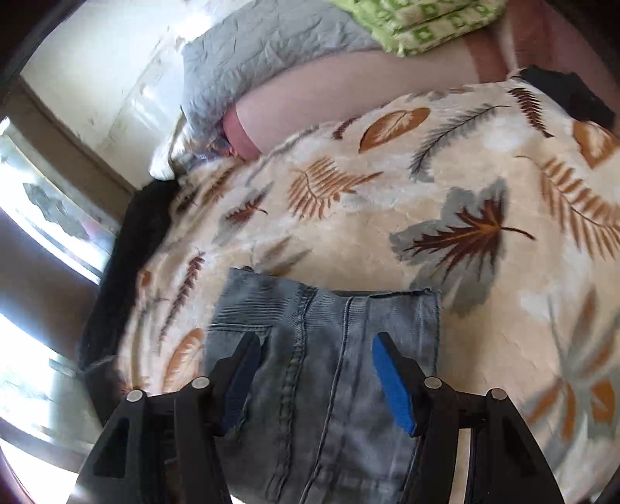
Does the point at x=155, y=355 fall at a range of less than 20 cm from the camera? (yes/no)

No.

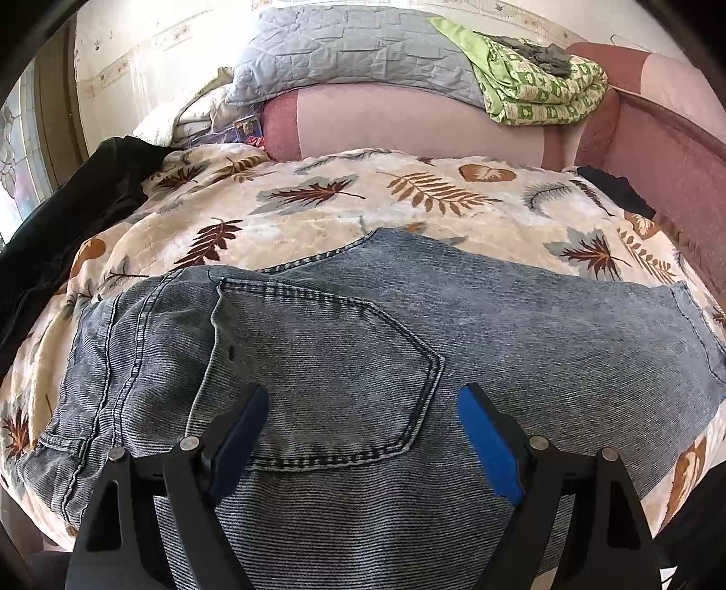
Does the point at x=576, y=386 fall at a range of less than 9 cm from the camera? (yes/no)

No.

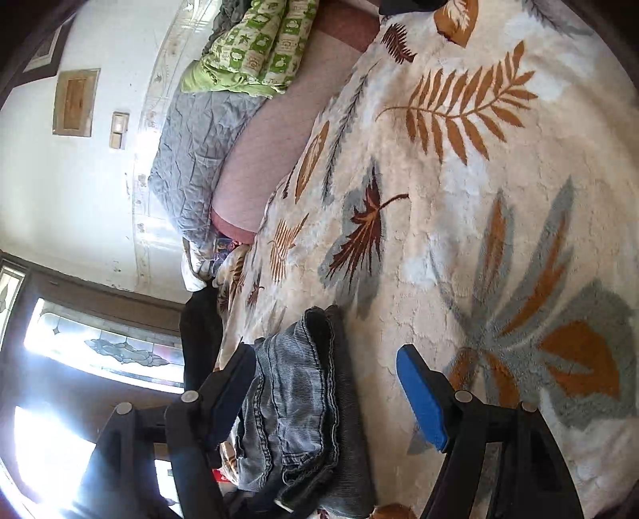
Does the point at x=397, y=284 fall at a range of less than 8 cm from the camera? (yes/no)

No.

